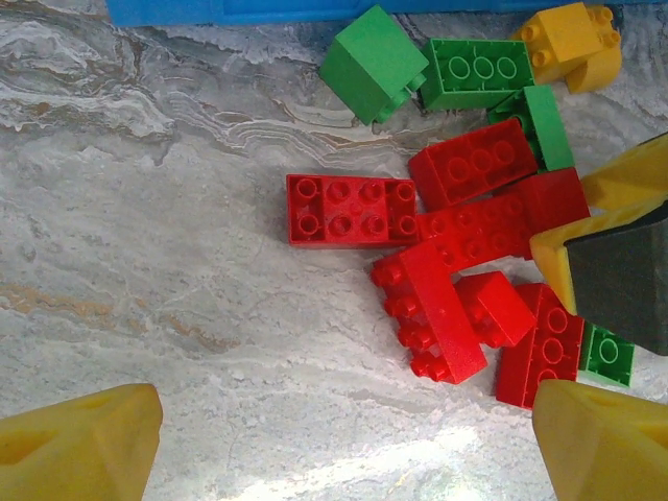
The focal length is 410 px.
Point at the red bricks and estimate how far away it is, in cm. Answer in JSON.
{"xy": [350, 209], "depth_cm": 19.0}
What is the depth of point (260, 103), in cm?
20.5
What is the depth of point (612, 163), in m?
0.225
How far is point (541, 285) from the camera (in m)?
0.211
